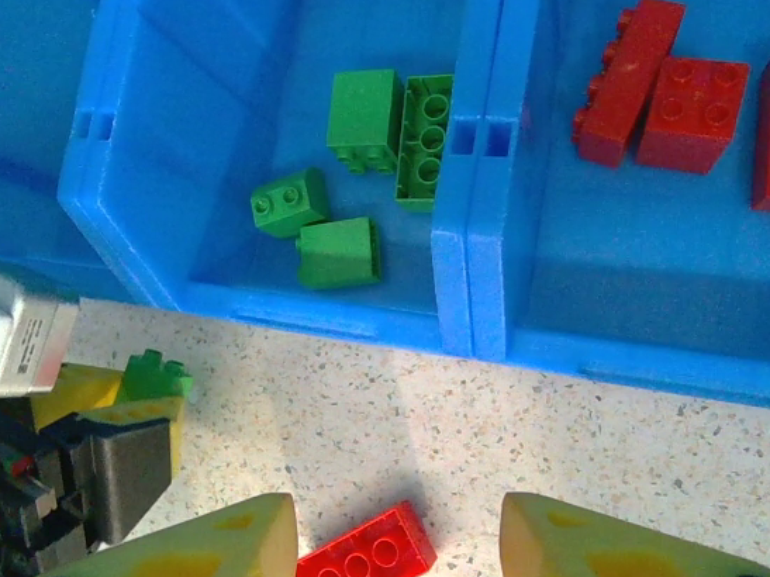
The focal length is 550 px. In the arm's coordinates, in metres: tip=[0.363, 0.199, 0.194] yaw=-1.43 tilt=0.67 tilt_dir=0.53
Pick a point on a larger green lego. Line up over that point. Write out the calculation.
Larger green lego: pixel (430, 93)
Where the gripper would land: (504, 445)
Error right in the image ≈ -0.028 m
Error up in the image ≈ 0.174 m
Image right, in the arm's axes = (cos(yaw), sin(yaw)) = (cos(-1.43), sin(-1.43)) = (0.140, -0.990)
Image up, in the arm's axes = (-sin(yaw), cos(yaw)) = (0.990, 0.140)
Move = error right × image right + error up × image up = -0.028 × (0.140, -0.990) + 0.174 × (0.990, 0.140) = (0.168, 0.052) m
Goal = tip + move = (0.363, 0.199) + (0.168, 0.052) = (0.531, 0.251) m
Distance to move = √(0.168² + 0.052²) = 0.176 m
Lined up already (within 0.02 m)? 0.176 ≥ 0.02, so no
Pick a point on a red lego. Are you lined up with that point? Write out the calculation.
Red lego: pixel (389, 550)
Where the gripper would land: (504, 445)
Error right in the image ≈ -0.051 m
Error up in the image ≈ -0.047 m
Image right, in the arm's axes = (cos(yaw), sin(yaw)) = (cos(-1.43), sin(-1.43)) = (0.140, -0.990)
Image up, in the arm's axes = (-sin(yaw), cos(yaw)) = (0.990, 0.140)
Move = error right × image right + error up × image up = -0.051 × (0.140, -0.990) + (-0.047) × (0.990, 0.140) = (-0.054, 0.044) m
Goal = tip + move = (0.363, 0.199) + (-0.054, 0.044) = (0.309, 0.243) m
Distance to move = √((-0.054)² + 0.044²) = 0.070 m
Lined up (within 0.02 m)? 0.070 ≥ 0.02, so no
